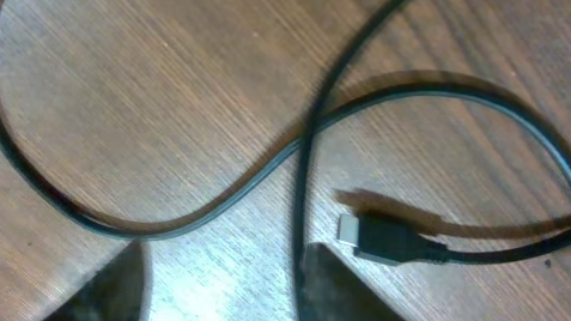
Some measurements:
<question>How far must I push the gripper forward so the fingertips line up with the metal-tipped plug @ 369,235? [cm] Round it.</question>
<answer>Approximately 7 cm.</answer>
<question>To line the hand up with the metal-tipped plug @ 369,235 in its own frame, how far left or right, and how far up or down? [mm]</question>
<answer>66 mm to the right, 57 mm down.</answer>
